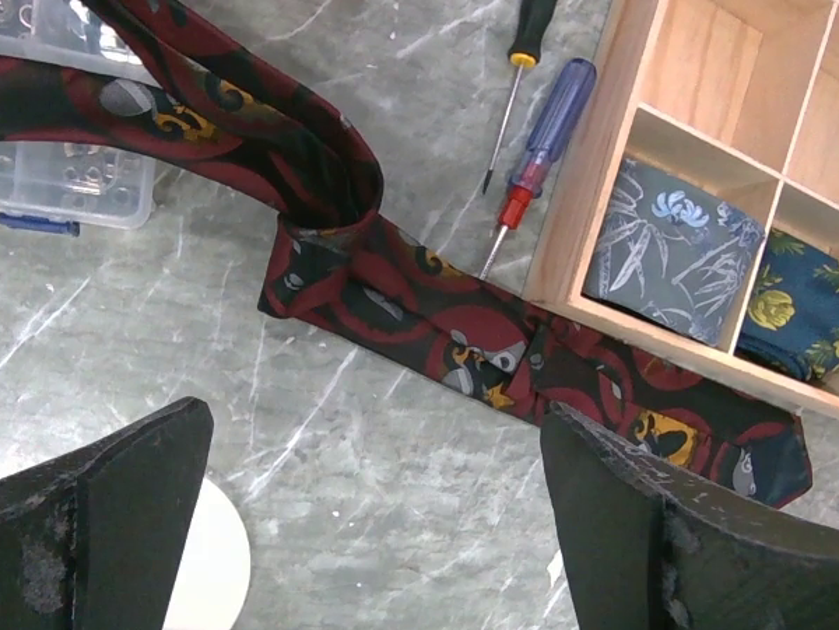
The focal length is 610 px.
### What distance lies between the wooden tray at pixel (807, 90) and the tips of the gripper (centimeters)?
approximately 35.3 centimeters

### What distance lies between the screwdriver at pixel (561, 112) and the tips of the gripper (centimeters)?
approximately 25.7 centimeters

